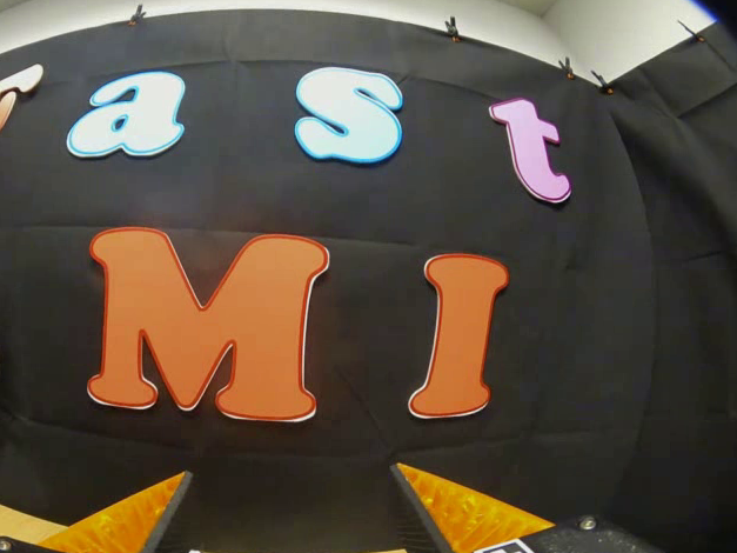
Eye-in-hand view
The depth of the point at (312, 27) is 72.5 cm.
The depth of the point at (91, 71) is 51.3 cm.
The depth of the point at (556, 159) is 77.1 cm.
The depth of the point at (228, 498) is 50.6 cm.
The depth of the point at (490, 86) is 78.6 cm.
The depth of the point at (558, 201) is 73.1 cm.
